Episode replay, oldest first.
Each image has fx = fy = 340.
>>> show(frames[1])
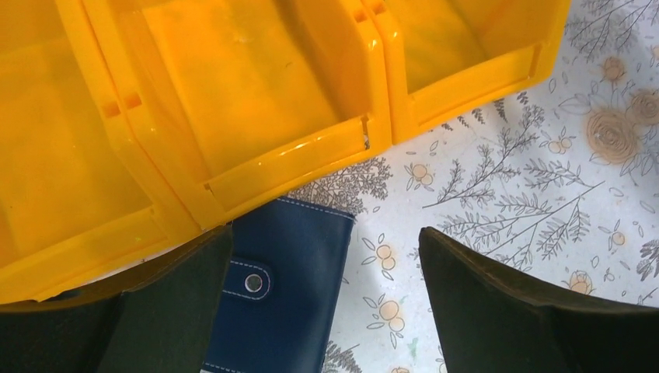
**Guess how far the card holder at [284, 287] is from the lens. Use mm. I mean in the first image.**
around 192 mm

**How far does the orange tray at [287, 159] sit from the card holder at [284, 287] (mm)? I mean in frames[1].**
around 74 mm

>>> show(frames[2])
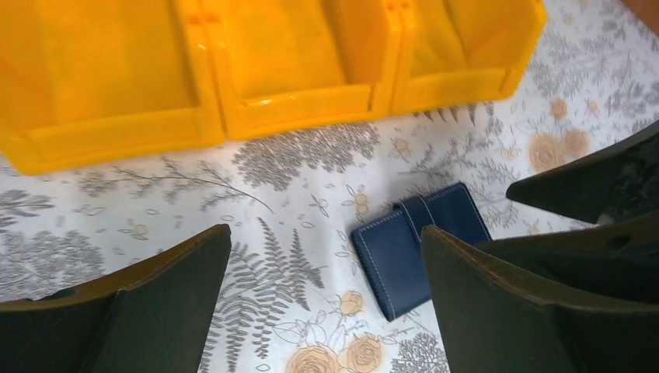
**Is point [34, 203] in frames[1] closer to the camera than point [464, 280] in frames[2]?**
nope

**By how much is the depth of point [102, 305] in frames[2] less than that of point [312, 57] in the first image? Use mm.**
168 mm

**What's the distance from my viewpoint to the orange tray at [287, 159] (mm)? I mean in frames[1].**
around 181 mm

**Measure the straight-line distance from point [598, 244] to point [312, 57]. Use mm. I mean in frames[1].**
around 240 mm

